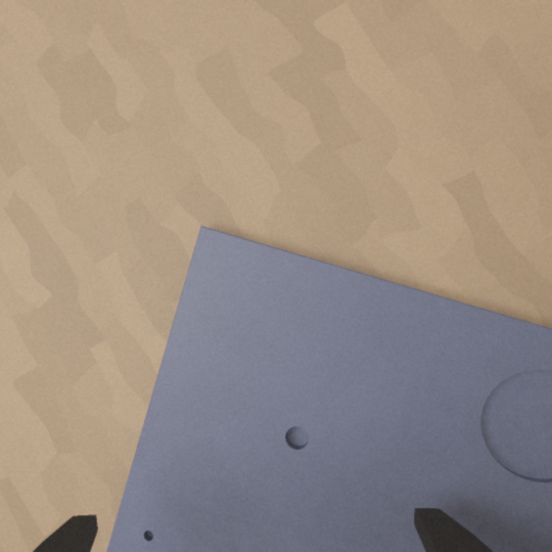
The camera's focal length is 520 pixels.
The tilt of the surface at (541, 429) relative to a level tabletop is 0 degrees.
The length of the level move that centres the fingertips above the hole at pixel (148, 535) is 5.7 centimeters.
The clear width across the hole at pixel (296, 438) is 0.9 centimeters.
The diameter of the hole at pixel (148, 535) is 0.4 centimeters.
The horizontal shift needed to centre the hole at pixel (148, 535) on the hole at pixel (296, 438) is 7.6 centimeters.
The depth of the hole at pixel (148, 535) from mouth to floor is 0.4 centimeters.
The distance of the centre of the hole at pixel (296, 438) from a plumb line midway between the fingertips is 2.1 centimeters.
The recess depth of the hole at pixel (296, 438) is 0.5 centimeters.
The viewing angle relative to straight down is 9 degrees.
